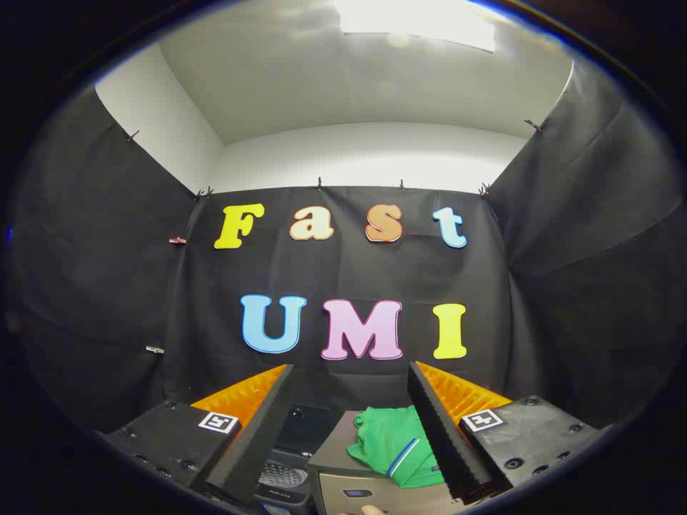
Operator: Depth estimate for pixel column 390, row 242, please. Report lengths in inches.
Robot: Looks like 45.9 in.
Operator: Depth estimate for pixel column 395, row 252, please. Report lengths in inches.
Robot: Looks like 44.7 in.
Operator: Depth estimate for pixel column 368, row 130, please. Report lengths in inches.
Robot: Looks like 88.5 in.
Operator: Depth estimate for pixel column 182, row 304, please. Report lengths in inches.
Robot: Looks like 41.3 in.
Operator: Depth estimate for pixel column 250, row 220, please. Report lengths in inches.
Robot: Looks like 51.3 in.
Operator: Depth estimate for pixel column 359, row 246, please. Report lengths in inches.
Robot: Looks like 46.1 in.
